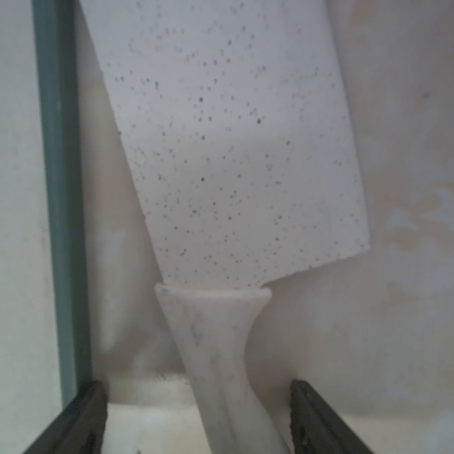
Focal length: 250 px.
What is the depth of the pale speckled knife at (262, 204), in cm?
7.7
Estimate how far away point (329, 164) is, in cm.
7.7
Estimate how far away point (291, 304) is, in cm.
9.0
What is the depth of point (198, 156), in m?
0.08
